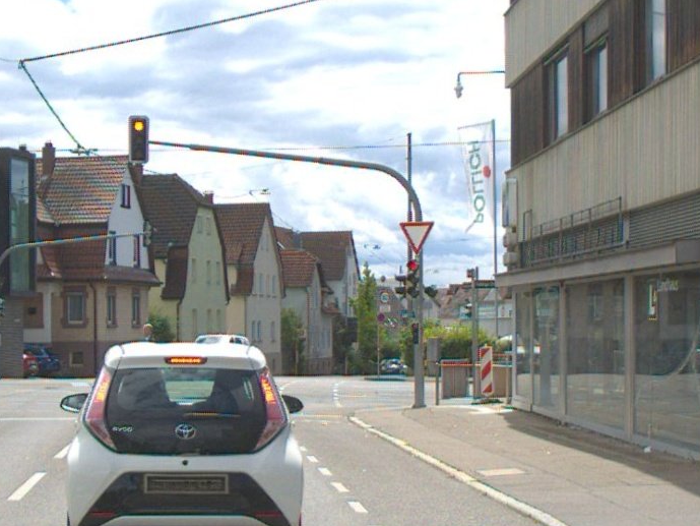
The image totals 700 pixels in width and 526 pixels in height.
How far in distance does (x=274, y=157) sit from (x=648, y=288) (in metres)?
15.7

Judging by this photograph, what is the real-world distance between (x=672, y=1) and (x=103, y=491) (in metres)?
13.1

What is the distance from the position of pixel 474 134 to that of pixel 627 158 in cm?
5352

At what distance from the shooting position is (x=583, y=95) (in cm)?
2625

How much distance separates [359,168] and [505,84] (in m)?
5.35

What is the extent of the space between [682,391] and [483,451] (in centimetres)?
285

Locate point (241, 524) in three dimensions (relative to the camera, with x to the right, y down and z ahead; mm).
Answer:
(-692, 1584, 10390)

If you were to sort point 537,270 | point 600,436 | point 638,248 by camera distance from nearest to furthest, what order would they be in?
point 638,248, point 600,436, point 537,270

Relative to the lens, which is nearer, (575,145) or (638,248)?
(638,248)

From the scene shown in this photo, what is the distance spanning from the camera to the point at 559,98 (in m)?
29.0

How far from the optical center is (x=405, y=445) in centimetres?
2446

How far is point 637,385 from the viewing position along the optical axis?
22.7 m

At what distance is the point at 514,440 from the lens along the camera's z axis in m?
24.8

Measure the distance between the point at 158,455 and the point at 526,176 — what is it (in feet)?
68.8

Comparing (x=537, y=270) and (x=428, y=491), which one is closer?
(x=428, y=491)

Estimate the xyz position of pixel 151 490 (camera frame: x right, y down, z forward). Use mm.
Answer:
(-1217, 1335, 10002)

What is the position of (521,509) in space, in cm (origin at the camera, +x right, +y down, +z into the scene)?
(161, 221, 1546)

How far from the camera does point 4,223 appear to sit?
72050 mm

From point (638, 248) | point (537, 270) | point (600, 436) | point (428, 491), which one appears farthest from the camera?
point (537, 270)

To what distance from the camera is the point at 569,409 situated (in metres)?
27.6

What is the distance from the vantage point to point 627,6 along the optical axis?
23131 millimetres

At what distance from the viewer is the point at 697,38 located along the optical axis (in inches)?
770

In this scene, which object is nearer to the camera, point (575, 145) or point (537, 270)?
point (575, 145)
